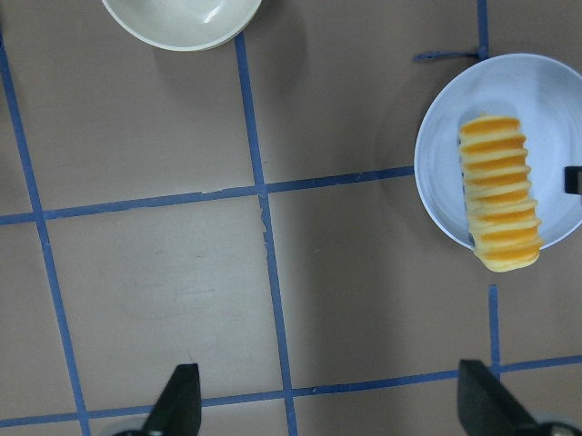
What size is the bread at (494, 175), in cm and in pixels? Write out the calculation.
Physical size ≈ 15.6 cm
Opposite edges: (484, 115), (512, 269)
Size in the image = √((512 - 484)² + (269 - 115)²) = 157 px
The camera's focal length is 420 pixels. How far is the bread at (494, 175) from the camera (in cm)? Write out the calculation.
Distance from the camera = focal length · physical size / size in the image = 420 · 15.6 / 157 = 41.7 cm
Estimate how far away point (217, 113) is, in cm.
43.9
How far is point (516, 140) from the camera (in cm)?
41.3
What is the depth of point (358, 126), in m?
0.443
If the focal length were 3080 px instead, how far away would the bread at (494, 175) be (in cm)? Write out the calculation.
Distance from the camera = focal length · physical size / size in the image = 3080 · 15.6 / 157 = 306.0 cm
